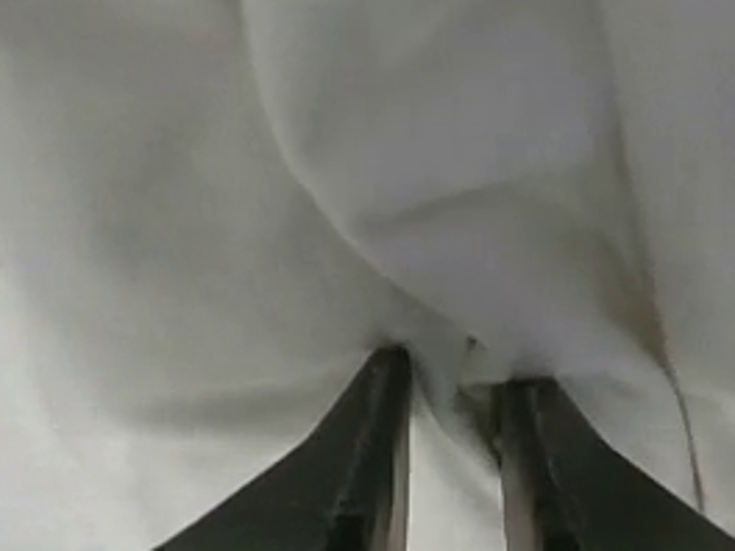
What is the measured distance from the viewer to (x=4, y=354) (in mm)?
170

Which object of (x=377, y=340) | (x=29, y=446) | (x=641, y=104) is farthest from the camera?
(x=29, y=446)

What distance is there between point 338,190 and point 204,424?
0.05m

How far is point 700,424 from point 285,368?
0.06m

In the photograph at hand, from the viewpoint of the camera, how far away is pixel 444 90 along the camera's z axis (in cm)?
13.7

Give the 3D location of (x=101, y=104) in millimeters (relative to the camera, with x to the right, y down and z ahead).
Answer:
(-35, -23, 147)

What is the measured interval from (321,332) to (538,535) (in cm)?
7.5

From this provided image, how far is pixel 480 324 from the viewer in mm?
151

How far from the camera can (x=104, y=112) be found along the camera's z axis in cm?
14.7

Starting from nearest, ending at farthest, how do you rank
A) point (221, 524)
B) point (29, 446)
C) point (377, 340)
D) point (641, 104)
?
point (221, 524) < point (641, 104) < point (377, 340) < point (29, 446)

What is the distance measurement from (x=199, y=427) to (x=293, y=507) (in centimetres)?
7.9

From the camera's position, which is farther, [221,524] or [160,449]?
[160,449]

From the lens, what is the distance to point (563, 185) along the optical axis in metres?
0.14

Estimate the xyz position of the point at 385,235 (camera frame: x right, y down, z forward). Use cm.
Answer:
(0.3, -0.5, 14.6)

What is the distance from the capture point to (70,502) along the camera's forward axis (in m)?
0.18

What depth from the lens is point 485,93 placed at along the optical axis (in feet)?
0.45

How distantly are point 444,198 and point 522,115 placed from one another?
0.01 metres

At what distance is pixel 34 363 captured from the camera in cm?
16.9

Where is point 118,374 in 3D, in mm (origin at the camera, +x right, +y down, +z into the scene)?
(-37, 15, 166)

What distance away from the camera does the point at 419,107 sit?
0.453 feet

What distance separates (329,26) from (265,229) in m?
0.03

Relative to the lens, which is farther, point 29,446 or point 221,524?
point 29,446

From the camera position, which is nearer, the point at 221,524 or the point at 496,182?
the point at 221,524
